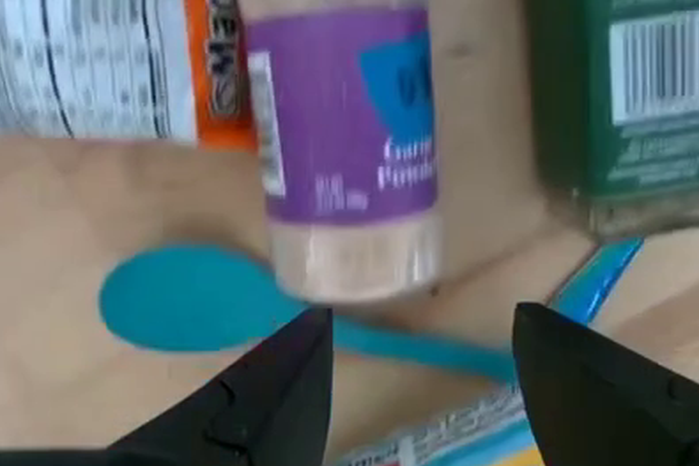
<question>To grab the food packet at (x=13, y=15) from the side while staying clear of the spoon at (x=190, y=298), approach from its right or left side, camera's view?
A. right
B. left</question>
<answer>B</answer>
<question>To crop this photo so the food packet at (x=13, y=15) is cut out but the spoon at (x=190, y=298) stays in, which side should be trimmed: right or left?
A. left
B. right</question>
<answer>A</answer>
